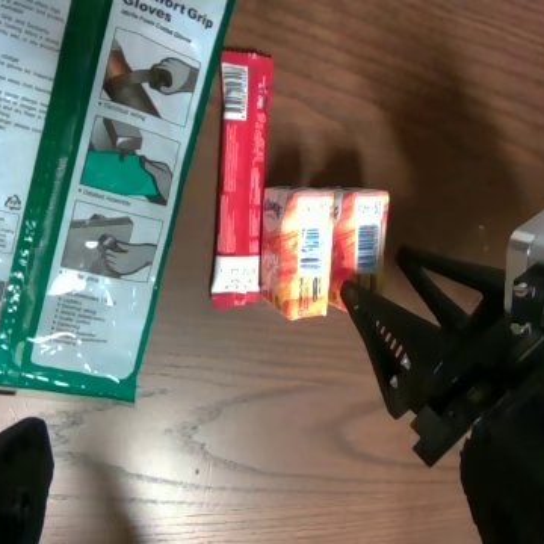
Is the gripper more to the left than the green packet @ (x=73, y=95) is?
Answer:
No.
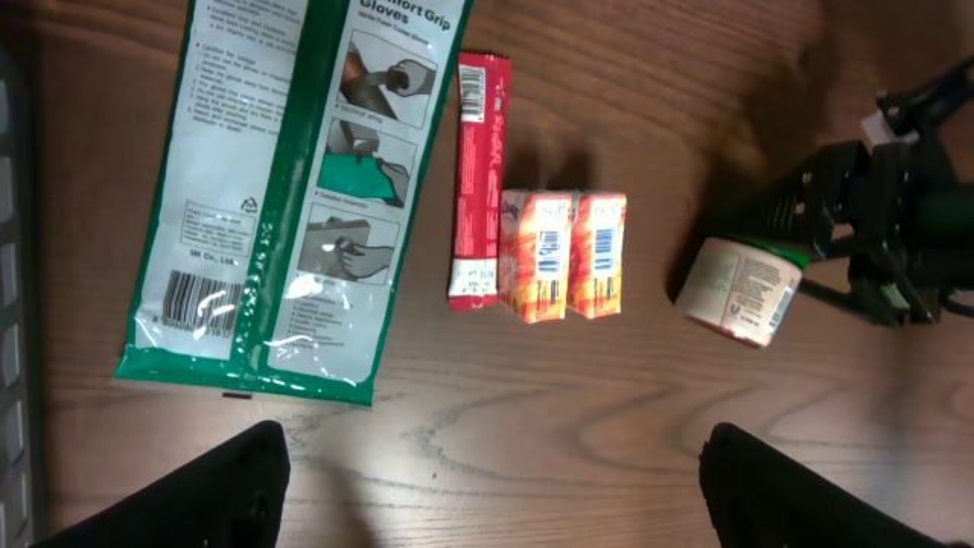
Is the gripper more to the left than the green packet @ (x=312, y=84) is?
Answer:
No.
